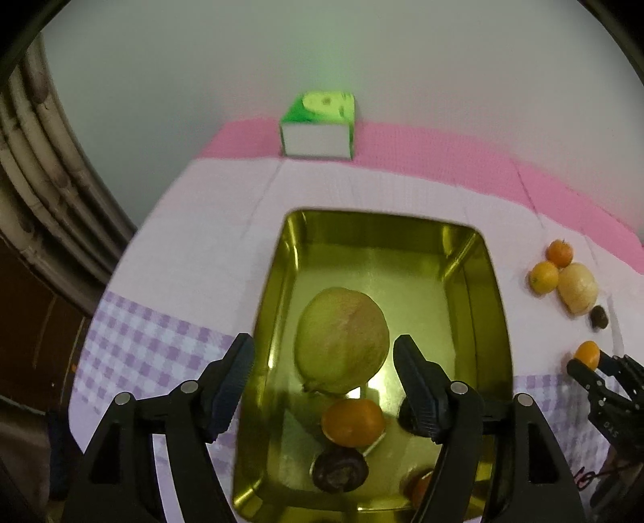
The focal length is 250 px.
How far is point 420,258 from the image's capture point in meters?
0.22

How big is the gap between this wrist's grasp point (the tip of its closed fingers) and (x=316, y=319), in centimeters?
1.0

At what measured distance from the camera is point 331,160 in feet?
1.02

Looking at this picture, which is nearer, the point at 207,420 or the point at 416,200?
the point at 207,420

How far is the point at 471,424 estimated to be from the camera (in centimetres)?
5.3

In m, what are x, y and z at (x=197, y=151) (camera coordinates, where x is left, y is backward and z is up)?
(0.298, -0.479, 0.286)

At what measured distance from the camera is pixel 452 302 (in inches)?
7.87

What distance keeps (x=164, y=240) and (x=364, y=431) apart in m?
0.28

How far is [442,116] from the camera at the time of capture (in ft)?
1.05

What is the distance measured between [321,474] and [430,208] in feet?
0.91

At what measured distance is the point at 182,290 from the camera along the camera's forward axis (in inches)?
8.36

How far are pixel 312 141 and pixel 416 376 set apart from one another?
0.30 meters

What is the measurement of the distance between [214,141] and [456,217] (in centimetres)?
40.4

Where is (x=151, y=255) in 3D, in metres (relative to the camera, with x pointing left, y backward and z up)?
(0.198, -0.236, 0.020)

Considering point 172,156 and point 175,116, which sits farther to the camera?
point 172,156

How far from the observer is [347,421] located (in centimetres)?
13.0

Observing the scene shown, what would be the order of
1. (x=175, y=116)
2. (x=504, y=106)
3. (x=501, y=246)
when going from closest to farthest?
(x=501, y=246)
(x=504, y=106)
(x=175, y=116)

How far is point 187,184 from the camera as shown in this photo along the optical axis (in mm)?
300

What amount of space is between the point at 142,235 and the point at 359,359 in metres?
0.30

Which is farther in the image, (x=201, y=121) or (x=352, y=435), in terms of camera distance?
(x=201, y=121)

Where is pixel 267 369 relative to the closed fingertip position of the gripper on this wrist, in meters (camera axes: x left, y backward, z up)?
(0.041, -0.040, -0.038)

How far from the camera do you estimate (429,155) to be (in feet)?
1.06

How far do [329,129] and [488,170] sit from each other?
0.861 feet

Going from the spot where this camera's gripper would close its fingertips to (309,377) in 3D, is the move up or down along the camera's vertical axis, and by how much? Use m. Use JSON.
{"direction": "down", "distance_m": 0.025}

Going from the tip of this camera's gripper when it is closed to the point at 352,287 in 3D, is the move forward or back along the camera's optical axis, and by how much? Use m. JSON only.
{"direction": "forward", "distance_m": 0.080}

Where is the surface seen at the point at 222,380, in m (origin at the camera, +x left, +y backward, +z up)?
(0.035, -0.075, -0.038)

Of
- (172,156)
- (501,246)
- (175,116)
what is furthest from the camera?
(172,156)
